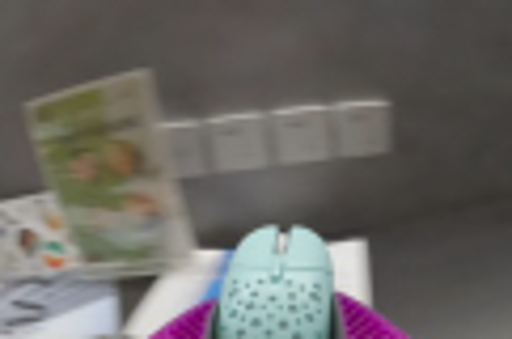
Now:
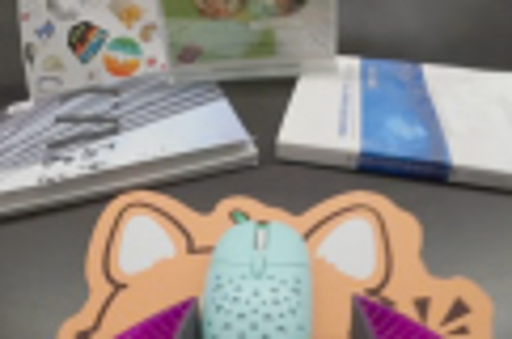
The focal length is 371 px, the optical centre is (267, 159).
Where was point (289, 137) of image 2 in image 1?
[134, 331]
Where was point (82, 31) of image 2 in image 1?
[23, 236]
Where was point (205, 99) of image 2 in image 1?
[100, 296]
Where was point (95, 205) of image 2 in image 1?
out of view
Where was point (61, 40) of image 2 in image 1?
[12, 239]
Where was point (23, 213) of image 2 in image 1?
out of view
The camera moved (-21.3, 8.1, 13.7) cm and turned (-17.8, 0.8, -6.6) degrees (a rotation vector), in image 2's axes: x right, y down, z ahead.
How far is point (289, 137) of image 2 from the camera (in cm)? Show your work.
Same point in image 1: (134, 331)
Lens distortion: too large to triangulate
Estimated depth ≈ 32.3 cm
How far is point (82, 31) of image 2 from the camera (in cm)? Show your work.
Same point in image 1: (23, 236)
Lens distortion: too large to triangulate
Estimated depth ≈ 43.2 cm
